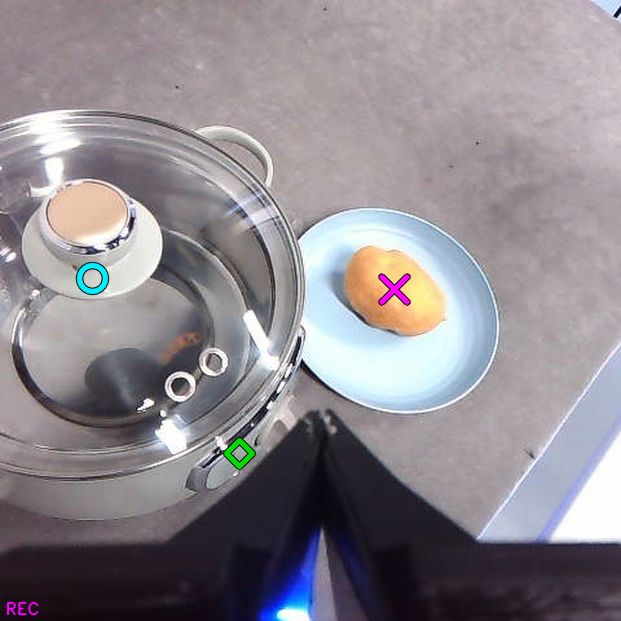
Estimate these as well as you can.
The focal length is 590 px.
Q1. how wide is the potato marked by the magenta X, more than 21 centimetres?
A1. No.

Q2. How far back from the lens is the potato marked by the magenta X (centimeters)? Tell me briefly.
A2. It's 49.2 centimetres away.

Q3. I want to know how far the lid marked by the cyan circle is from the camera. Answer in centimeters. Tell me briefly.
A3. Close to 31.1 centimetres.

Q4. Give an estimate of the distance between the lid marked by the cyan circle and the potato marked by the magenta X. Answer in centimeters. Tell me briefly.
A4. They're about 25.7 centimetres apart.

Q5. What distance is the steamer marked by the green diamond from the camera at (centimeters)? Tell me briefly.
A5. Roughly 36.8 centimetres from the viewpoint.

